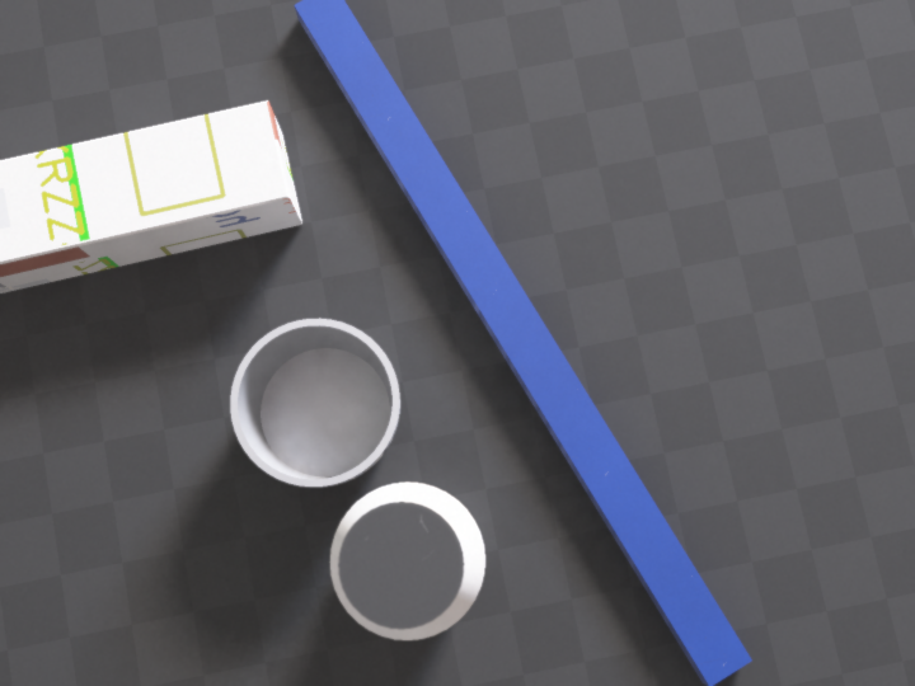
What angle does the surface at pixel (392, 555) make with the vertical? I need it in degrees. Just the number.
90
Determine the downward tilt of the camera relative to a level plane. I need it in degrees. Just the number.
81
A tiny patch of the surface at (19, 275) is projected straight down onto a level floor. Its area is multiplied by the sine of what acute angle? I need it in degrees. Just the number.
0
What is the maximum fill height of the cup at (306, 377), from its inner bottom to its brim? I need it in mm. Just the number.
32
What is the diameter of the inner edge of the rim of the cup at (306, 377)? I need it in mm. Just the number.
50
